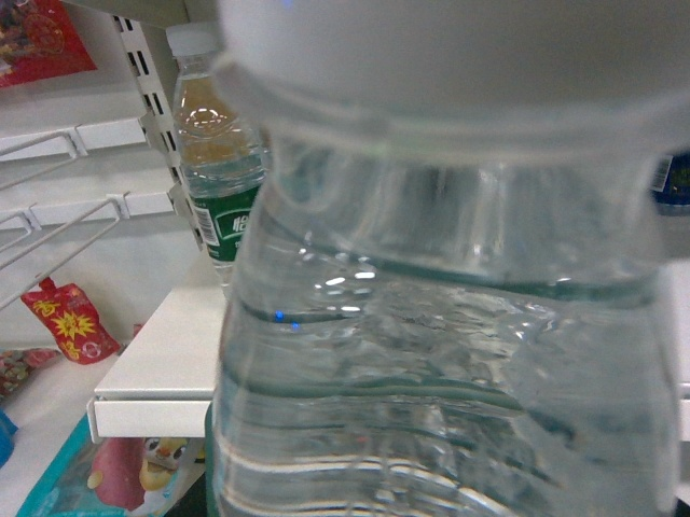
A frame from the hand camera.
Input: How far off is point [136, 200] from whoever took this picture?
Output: 59.8 centimetres
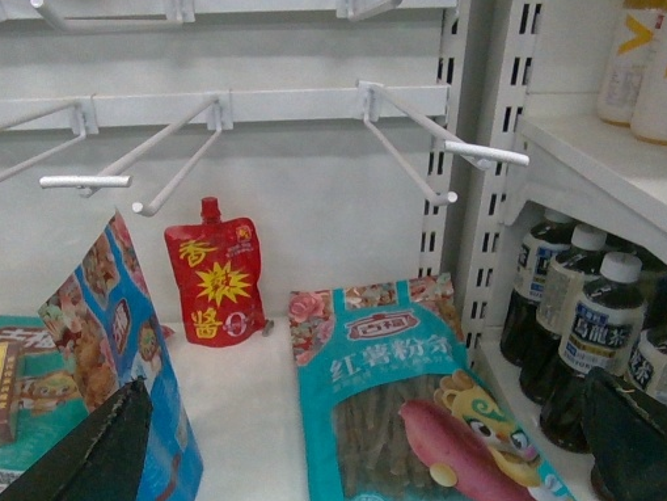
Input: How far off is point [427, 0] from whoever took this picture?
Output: 49.9 centimetres
